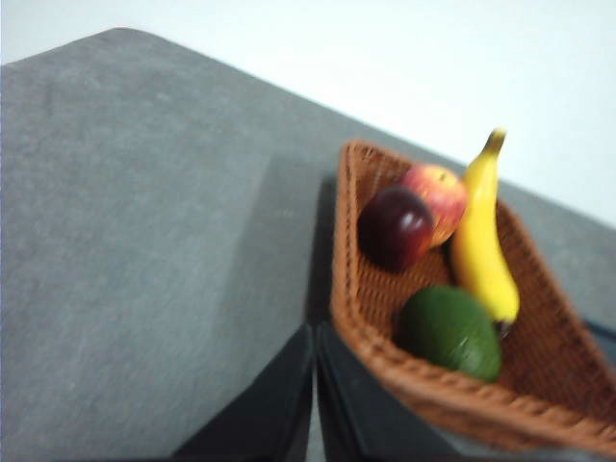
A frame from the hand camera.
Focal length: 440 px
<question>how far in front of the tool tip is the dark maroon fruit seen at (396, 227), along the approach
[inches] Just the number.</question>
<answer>8.6</answer>
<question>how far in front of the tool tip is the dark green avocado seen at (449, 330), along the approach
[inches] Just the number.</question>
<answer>4.6</answer>
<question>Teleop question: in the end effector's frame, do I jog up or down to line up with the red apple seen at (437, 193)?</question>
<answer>down</answer>
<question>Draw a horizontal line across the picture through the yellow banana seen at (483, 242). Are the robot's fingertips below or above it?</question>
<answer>below</answer>
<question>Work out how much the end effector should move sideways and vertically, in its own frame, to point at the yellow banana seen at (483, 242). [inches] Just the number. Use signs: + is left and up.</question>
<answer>(-5.8, -2.9)</answer>
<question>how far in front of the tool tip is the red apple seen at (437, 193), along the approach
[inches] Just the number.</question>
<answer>10.5</answer>
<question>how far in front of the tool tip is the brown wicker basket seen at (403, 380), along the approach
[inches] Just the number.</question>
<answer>2.8</answer>
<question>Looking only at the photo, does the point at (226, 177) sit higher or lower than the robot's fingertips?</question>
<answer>higher</answer>
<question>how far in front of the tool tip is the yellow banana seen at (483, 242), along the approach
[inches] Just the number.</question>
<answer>9.9</answer>
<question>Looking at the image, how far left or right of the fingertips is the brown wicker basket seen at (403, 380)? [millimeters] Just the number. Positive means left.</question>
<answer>-43</answer>
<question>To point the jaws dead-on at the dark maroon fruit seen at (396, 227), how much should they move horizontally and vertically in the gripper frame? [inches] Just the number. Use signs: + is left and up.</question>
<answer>(-2.5, -1.8)</answer>
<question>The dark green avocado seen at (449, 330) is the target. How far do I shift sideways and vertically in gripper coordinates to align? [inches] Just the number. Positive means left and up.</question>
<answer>(-3.1, -2.9)</answer>
